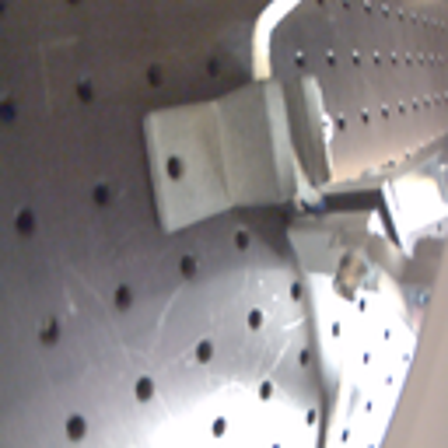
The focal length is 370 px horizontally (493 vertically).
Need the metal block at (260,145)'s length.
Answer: 5.8 centimetres
